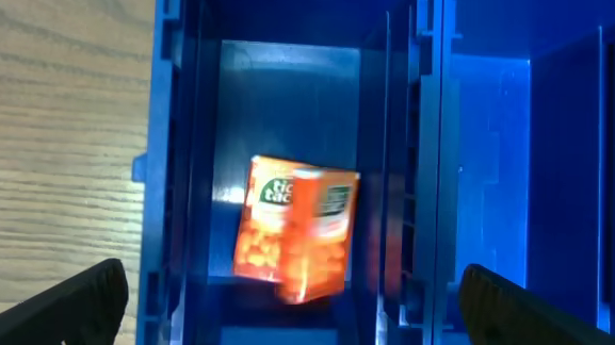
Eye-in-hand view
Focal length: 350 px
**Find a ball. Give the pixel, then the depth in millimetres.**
I don't see the ball anywhere in the frame.

